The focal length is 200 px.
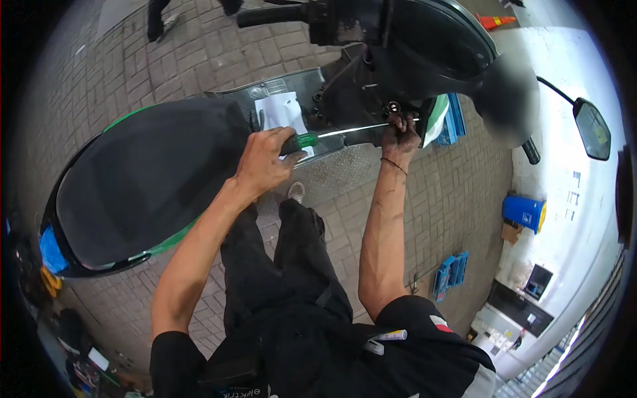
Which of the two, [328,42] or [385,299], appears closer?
[328,42]

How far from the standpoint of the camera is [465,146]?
5.820 ft

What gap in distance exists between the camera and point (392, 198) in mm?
373

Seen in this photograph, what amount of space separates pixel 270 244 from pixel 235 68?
120.1 cm

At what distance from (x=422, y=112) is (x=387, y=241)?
31.5 centimetres

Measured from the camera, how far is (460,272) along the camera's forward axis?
2157 mm

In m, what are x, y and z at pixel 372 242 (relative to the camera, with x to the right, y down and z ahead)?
(0.097, 0.084, 0.359)

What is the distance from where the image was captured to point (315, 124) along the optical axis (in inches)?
33.23

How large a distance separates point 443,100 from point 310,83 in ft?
1.997

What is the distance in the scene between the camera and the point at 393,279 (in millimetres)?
320

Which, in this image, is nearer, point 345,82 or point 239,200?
point 239,200

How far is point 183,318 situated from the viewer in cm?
21.7

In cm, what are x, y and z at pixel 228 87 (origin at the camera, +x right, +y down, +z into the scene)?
(-54.5, -64.9, 99.4)

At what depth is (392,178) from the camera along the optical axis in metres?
0.384

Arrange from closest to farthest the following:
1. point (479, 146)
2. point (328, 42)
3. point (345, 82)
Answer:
1. point (328, 42)
2. point (345, 82)
3. point (479, 146)

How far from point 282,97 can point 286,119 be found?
0.318ft

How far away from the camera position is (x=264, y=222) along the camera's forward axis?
4.344ft

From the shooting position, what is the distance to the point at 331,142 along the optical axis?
91.5cm

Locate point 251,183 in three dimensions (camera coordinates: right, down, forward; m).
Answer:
(-0.107, -0.021, 0.306)

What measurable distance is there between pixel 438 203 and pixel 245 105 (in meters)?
1.871

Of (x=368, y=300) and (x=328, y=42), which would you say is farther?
(x=368, y=300)

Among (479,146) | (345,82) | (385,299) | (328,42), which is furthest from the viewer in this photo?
(479,146)

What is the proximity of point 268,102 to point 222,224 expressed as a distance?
63.2 centimetres
